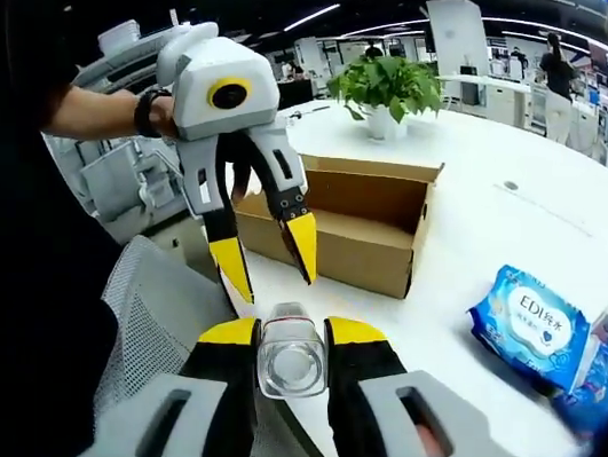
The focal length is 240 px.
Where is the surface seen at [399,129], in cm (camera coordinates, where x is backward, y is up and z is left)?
(-70.7, 32.0, -31.8)

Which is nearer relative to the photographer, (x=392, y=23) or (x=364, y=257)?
(x=364, y=257)

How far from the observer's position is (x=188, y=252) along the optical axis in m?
1.816

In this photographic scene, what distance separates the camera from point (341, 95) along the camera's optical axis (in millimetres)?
673

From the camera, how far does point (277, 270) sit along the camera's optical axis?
0.379 meters

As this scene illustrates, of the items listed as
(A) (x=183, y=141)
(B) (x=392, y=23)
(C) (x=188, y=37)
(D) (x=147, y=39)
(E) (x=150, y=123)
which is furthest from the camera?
(B) (x=392, y=23)

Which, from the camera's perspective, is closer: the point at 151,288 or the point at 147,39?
the point at 151,288

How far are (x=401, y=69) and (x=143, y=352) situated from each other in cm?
80.8

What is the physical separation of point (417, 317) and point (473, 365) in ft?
0.324

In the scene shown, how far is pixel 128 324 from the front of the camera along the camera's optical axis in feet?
0.582

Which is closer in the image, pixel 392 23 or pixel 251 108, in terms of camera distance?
pixel 251 108

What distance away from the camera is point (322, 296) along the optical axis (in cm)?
32.2

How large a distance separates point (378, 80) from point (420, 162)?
24.9 cm

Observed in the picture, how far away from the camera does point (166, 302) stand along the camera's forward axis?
0.254m

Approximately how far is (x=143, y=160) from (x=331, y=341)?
8.501 feet

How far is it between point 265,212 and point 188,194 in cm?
29.3

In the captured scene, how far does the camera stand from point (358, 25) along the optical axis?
13.683ft

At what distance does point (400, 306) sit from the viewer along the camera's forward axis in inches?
10.97

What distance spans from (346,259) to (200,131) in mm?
219

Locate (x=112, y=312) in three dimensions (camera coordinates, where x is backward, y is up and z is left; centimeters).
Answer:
(-16.6, -8.4, 17.9)

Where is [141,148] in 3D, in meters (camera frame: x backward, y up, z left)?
(-1.885, 0.770, 1.594)

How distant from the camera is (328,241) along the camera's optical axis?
0.291 metres

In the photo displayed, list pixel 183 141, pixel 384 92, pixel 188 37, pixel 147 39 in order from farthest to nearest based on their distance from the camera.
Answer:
pixel 147 39 → pixel 384 92 → pixel 183 141 → pixel 188 37
